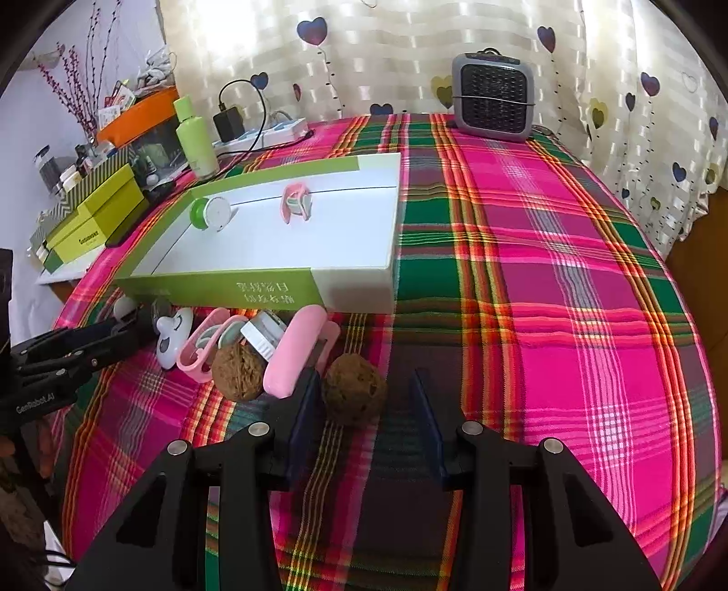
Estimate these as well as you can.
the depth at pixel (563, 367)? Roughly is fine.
11cm.

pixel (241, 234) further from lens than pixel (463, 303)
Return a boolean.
True

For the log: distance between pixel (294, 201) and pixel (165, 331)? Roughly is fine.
15cm.

